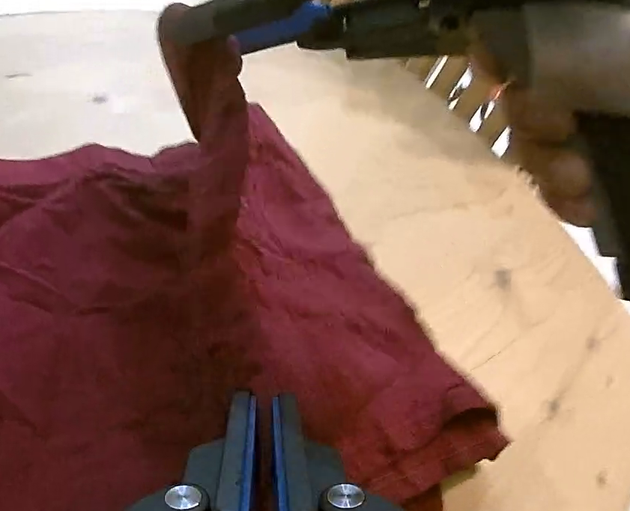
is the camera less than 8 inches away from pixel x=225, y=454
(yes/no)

yes

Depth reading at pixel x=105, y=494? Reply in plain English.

The camera is separated from pixel x=105, y=494 by 5.9 inches.

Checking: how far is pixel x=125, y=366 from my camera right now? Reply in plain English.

Judging by eye, pixel x=125, y=366 is 7.6 inches from the camera.

